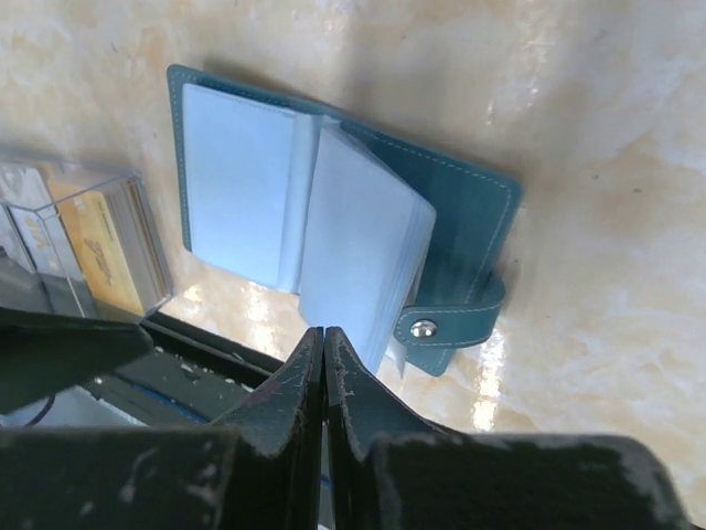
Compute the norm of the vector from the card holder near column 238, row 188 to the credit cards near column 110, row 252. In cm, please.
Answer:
Approx. 11.7cm
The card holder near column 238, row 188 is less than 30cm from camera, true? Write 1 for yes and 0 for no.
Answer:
1
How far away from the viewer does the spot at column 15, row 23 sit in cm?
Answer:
Approx. 26.6cm
